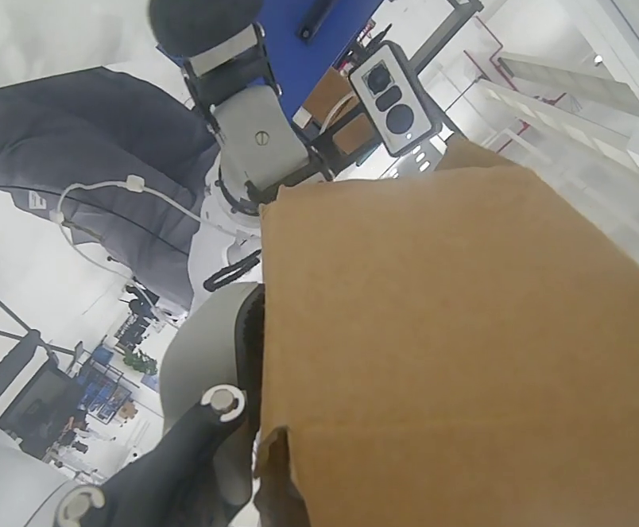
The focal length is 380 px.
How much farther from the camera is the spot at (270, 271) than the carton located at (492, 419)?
Roughly 2.9 cm farther from the camera.
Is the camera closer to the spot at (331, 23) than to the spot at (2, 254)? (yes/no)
Yes.
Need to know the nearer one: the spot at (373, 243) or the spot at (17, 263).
The spot at (373, 243), it seems.
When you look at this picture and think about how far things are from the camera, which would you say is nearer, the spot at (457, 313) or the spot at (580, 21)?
The spot at (457, 313) sits closer.
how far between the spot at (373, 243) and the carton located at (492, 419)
It's about 5.5 cm.
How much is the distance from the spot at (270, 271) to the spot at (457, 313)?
Best guess: 4.6 cm.
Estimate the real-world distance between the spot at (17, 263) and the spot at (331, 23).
Straight line: 228.6 cm.
